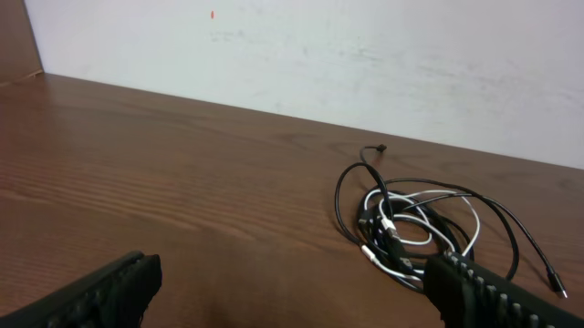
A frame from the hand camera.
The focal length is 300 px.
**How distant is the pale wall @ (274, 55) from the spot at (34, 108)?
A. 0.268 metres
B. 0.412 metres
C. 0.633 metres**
B

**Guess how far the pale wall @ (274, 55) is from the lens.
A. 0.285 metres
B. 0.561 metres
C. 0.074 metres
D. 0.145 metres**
B

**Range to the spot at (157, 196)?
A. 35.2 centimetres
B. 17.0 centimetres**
A

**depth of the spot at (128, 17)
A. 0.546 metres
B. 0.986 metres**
A

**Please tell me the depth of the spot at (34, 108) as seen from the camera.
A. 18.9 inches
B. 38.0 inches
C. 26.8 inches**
A

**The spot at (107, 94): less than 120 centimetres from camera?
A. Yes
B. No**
A

